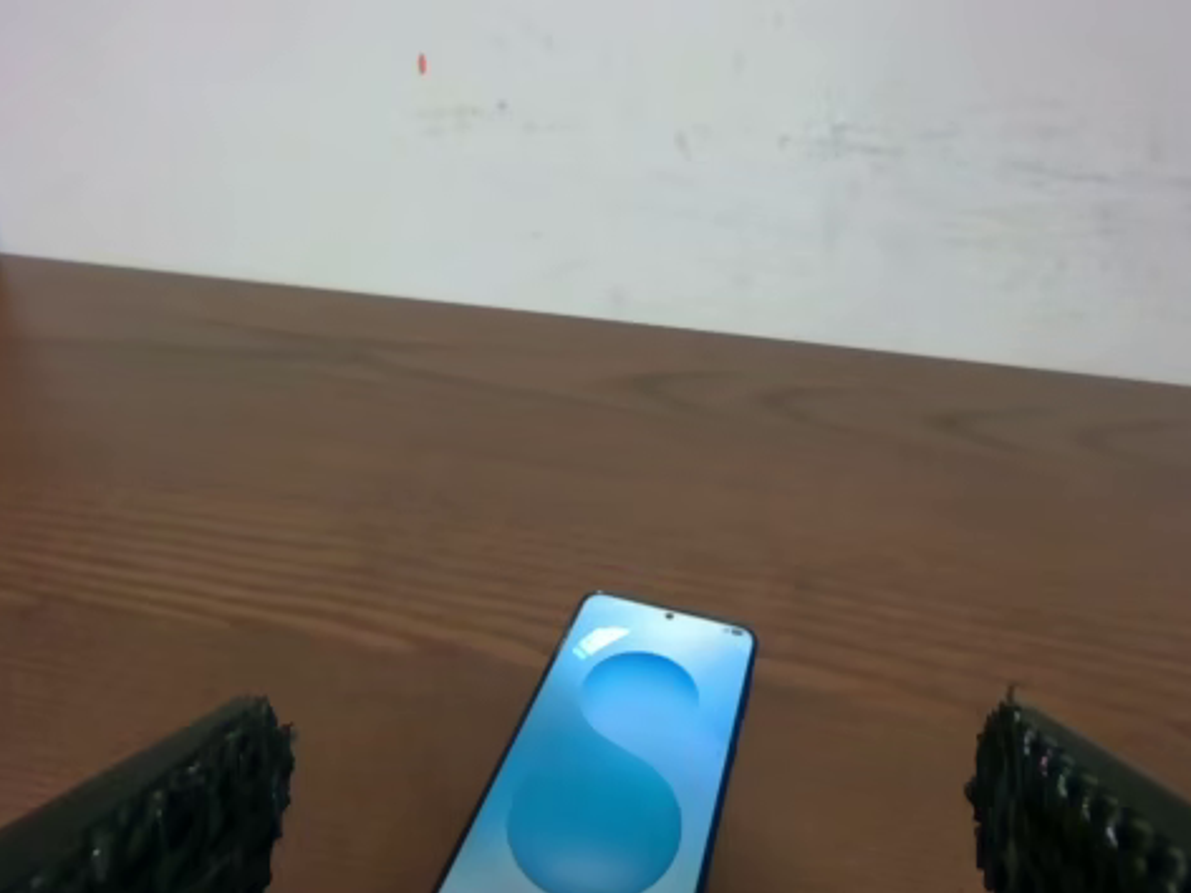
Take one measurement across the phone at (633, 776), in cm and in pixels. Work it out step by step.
True size ≈ 7.6 cm
Edge pixels: (507, 747), (723, 798)
Size in pixels = √((723 - 507)² + (798 - 747)²) = 222 px
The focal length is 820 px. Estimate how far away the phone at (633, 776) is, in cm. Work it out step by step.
Distance = focal length · true size / size in pixels = 820 · 7.6 / 222 = 28.1 cm
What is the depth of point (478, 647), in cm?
33.3
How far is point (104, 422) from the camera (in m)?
0.45
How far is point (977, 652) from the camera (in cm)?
35.3
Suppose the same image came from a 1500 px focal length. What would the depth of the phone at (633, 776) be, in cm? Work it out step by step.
Distance = focal length · true size / size in pixels = 1500 · 7.6 / 222 = 51.4 cm
